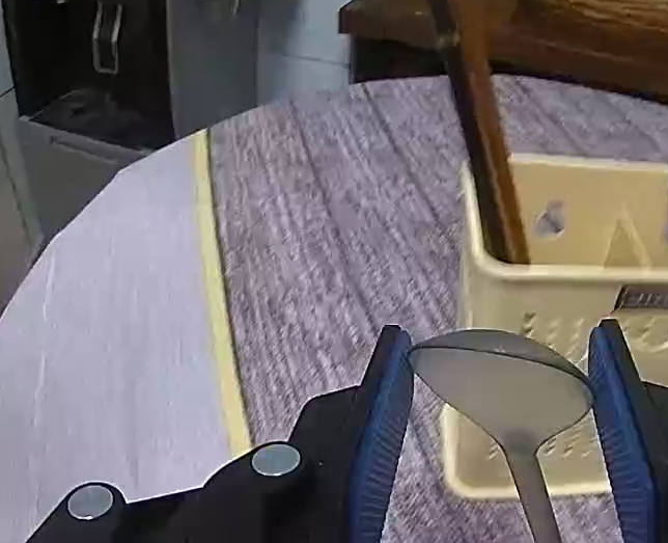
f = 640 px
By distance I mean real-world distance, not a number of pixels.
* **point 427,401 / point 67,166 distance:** 77.8 cm
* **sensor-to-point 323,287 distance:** 41.0 cm
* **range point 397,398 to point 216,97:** 89.5 cm
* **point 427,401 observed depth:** 34.1 cm
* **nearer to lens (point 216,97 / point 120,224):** point 120,224
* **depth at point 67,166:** 92.3 cm
